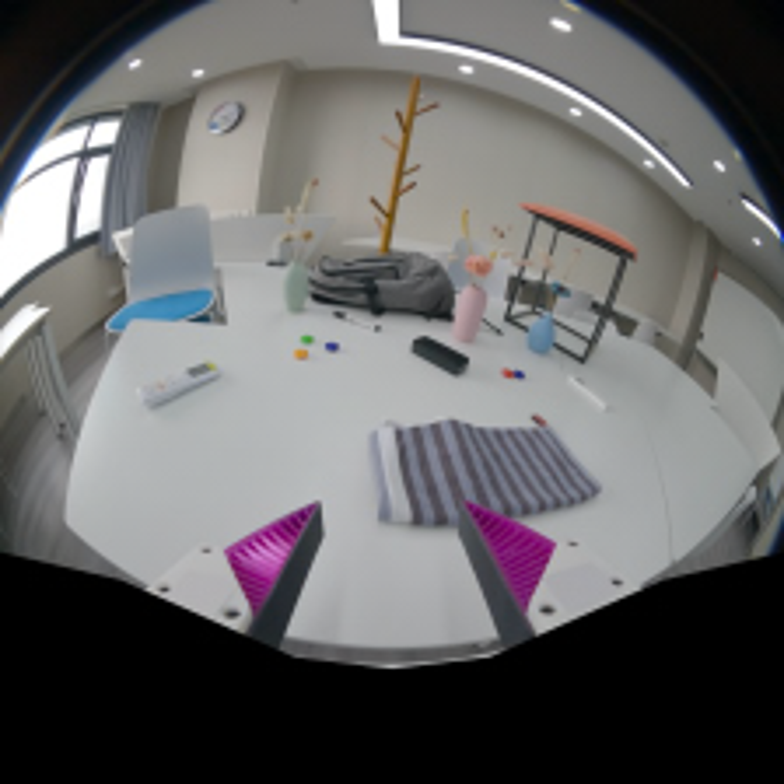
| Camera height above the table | 31.3 cm |
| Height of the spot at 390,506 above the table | 1.9 cm |
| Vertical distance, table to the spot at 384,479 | 1.7 cm |
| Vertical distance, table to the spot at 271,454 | 0.0 cm |
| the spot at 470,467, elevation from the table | 2.0 cm |
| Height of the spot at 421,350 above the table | 1.9 cm |
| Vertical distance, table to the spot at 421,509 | 1.7 cm |
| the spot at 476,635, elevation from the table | 0.0 cm |
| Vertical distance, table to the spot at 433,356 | 1.9 cm |
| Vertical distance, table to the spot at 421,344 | 3.0 cm |
